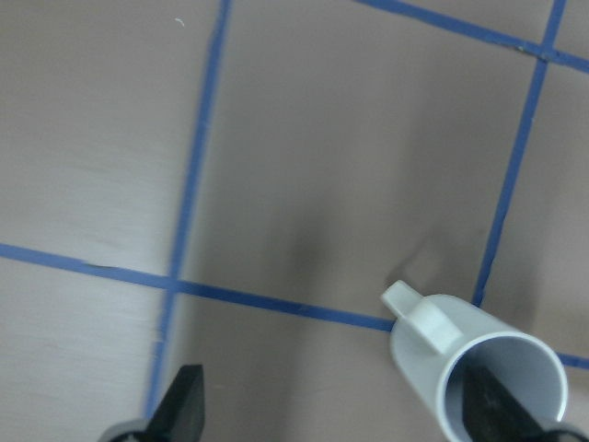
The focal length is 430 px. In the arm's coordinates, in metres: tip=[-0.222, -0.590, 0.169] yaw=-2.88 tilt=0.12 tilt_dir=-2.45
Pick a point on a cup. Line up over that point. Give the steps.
Cup: pixel (440, 333)
Going straight down, the gripper lands at: (289, 283)
Error right in the picture ≈ 0.083 m
Error up in the picture ≈ -0.017 m
Picture right, in the arm's axes = (cos(yaw), sin(yaw)) = (cos(-2.88), sin(-2.88)) = (-0.966, -0.259)
Picture up, in the arm's axes = (-sin(yaw), cos(yaw)) = (0.259, -0.966)
Move = error right × picture right + error up × picture up = 0.083 × (-0.966, -0.259) + (-0.017) × (0.259, -0.966) = (-0.085, -0.005) m
New position = tip + move = (-0.222, -0.590) + (-0.085, -0.005) = (-0.307, -0.595) m
Length of the move = √((-0.085)² + (-0.005)²) = 0.085 m
Lined up before the move (within 0.02 m)? 0.085 ≥ 0.02, so no
